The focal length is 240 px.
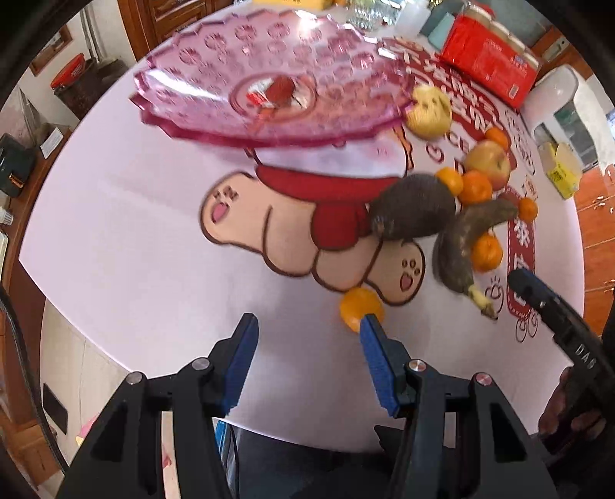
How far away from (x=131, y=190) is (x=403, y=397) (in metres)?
0.26

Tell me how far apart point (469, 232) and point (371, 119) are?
0.449 feet

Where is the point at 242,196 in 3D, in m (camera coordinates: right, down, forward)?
(-0.054, -0.054, 0.191)

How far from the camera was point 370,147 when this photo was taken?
223mm

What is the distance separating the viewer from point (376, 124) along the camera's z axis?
0.485 feet

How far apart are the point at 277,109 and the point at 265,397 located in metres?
0.27

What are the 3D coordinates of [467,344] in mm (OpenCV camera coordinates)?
(174, 91, 199)

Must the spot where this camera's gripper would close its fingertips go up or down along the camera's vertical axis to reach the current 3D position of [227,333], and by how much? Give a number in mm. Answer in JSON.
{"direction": "down", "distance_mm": 22}

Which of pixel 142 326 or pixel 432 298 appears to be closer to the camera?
pixel 142 326

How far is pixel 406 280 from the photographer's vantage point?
0.20 m

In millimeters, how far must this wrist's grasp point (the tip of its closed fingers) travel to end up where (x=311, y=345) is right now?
57

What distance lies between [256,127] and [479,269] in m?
0.27

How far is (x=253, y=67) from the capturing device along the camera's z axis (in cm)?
21.7

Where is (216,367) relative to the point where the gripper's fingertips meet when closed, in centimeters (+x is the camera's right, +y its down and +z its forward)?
(-3.3, 0.4, -5.5)

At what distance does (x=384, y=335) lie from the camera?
9.7cm

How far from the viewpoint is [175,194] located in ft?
0.60

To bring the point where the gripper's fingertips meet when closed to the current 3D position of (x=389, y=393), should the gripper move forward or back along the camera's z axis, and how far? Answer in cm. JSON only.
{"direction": "back", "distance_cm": 6.1}

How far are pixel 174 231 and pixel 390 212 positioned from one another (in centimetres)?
17.6

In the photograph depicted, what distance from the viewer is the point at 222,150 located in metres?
0.20

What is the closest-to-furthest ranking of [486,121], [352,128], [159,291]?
[352,128] → [159,291] → [486,121]

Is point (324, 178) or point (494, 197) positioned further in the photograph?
point (494, 197)

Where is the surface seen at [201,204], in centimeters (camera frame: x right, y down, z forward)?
(-8.9, -4.8, 18.4)

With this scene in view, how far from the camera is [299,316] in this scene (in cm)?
18.0

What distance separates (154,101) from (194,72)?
8.8cm

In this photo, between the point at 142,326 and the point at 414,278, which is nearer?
the point at 142,326

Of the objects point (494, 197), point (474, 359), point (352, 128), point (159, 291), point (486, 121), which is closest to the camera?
point (352, 128)

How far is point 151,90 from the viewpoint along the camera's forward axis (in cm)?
13.6
